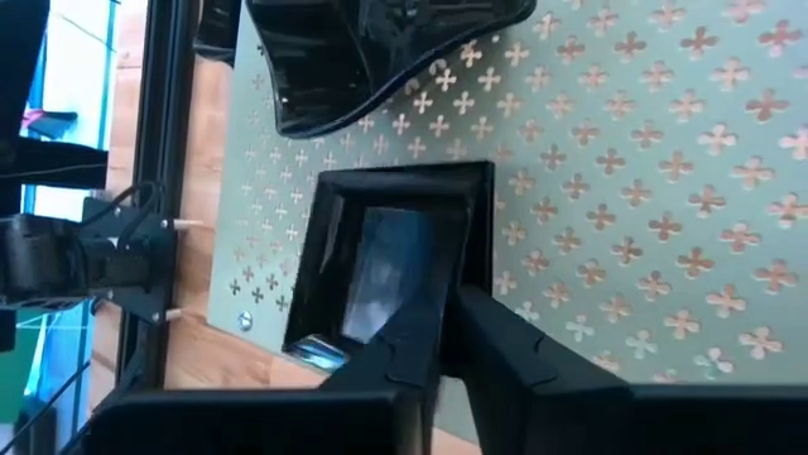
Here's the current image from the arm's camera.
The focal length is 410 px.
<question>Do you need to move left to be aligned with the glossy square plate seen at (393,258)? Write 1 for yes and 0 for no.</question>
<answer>1</answer>
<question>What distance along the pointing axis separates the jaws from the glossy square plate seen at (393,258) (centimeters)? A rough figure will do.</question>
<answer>2 cm.</answer>
